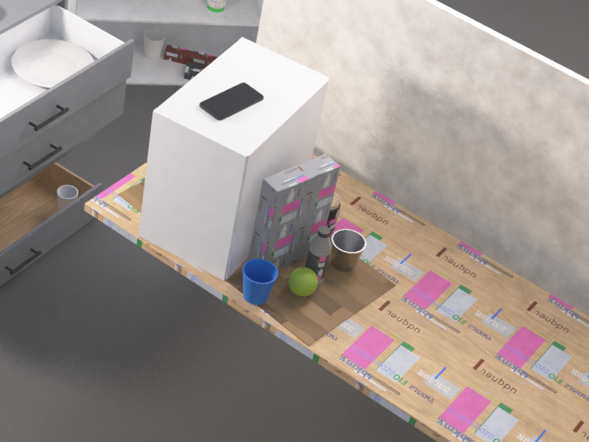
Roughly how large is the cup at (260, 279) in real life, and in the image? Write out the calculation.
True size ≈ 11.0 cm
Endpoints: (260, 258), (260, 303)
Size in the image = 303 - 258 = 45 px
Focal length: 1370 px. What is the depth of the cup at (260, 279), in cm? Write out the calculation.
Depth = focal length × true size / size in the image = 1370 × 11.0 / 45 = 334.9 cm
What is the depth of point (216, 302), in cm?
428.3
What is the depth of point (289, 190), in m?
3.269
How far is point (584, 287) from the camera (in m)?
3.613
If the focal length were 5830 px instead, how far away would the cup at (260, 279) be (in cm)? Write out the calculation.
Depth = focal length × true size / size in the image = 5830 × 11.0 / 45 = 1425.1 cm
